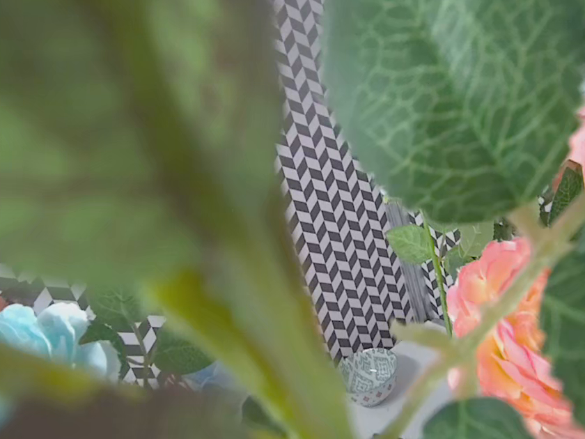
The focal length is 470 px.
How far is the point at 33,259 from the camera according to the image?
66mm

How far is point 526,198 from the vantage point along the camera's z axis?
0.292 feet

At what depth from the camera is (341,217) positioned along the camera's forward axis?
0.871 m

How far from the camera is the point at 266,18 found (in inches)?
2.84

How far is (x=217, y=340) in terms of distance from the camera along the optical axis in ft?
0.265

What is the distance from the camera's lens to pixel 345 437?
94mm

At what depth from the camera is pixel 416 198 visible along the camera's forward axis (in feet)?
0.307

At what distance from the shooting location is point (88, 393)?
78 millimetres

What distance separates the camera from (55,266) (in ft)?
0.224
